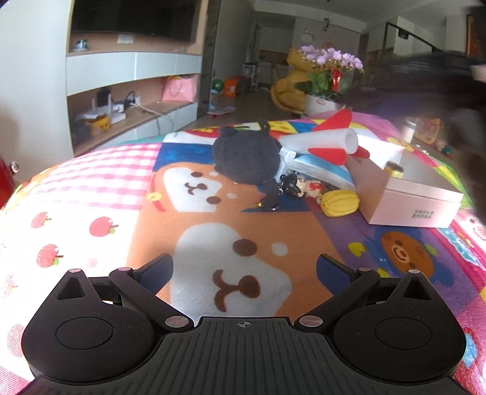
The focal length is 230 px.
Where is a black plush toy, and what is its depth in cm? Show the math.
Pixel: (247, 156)
Opposite edges: (215, 163), (279, 166)
Size in the image = √((279 - 215)² + (166 - 163)²) = 64 px
True size ≈ 8.2 cm
Depth = focal length · true size / size in the image = 230 · 8.2 / 64 = 29.5 cm
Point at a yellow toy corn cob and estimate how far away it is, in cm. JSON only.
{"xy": [336, 203], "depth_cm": 24.7}
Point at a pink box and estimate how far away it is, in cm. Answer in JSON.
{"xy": [422, 199], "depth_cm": 23.7}
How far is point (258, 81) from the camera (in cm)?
506.4
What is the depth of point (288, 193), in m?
0.28
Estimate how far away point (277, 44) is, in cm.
480.6
